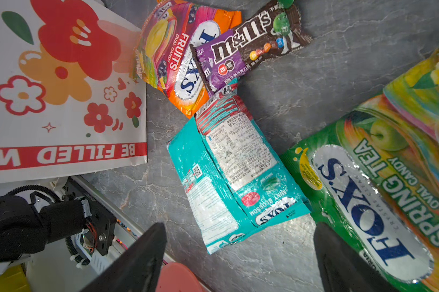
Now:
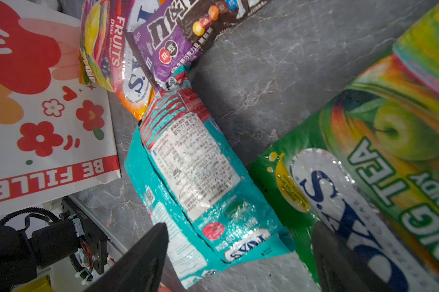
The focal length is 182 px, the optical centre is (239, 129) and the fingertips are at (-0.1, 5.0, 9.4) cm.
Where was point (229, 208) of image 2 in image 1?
[265, 182]
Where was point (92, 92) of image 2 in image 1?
[135, 85]
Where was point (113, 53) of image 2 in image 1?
[173, 59]
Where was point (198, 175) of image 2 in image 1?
[245, 156]
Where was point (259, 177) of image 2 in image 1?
[286, 164]
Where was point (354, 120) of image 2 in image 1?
[358, 128]
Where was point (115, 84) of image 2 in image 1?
[168, 83]
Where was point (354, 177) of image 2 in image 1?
[357, 161]
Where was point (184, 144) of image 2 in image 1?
[237, 133]
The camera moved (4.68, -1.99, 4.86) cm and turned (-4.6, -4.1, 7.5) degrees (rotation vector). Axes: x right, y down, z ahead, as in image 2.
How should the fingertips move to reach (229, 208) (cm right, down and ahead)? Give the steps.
In image 1: (265, 182)
Lens distortion: small
With the camera's turn undone = (265, 182) rotated by (4.6, 4.1, -7.5) degrees = (284, 162)
Disparity in x = 284 - 229 = 55 px
Pixels from centre = 284 - 239 = 45 px
Depth = (focal length · move right - pixels from centre · move ahead) / disparity = (182 · 4.68 - 45 · 4.86) / 55 = (851.76 - 218.7) / 55 = 633.06 / 55 = 11.5 cm
Right of the camera ≈ -0.6 cm
Down from the camera ≈ 4.7 cm
Offset = (right, down, depth) - fingertips = (-0.6, 4.7, 11.5) - (-0.1, 5.0, 9.4) = (-0.5, -0.3, 2.1) cm
Between the fingers? no
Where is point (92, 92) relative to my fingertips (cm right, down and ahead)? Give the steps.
In image 1: (135, 85)
Lens distortion: small
With the camera's turn undone = (135, 85) rotated by (4.6, 4.1, -7.5) degrees = (144, 84)
Disparity in x = 144 - 92 = 52 px
Pixels from centre = 144 - 239 = -95 px
Depth = (focal length · move right - pixels from centre · move ahead) / disparity = (182 · 4.68 - (-95) · 4.86) / 52 = (851.76 - (-461.7)) / 52 = 1313.46 / 52 = 25.3 cm
Right of the camera ≈ -20.6 cm
Down from the camera ≈ -4.9 cm
Offset = (right, down, depth) - fingertips = (-20.6, -4.9, 25.3) - (-0.1, 5.0, 9.4) = (-20.5, -9.9, 15.9) cm
Between the fingers? no
